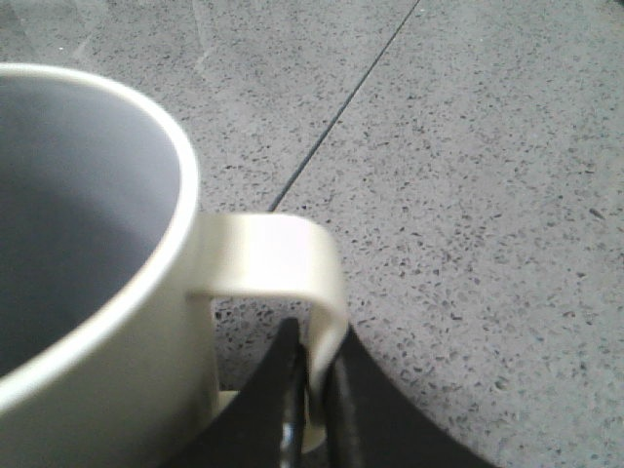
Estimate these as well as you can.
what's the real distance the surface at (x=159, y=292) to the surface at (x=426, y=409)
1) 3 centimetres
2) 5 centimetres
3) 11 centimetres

3

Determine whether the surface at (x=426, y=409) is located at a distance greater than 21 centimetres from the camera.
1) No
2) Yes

1

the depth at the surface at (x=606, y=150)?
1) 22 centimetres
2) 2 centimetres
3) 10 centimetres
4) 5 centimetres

1

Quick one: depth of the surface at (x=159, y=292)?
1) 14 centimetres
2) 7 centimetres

2

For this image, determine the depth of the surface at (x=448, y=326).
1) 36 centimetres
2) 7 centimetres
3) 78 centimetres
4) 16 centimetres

4

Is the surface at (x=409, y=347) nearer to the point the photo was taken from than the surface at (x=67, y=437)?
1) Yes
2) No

2

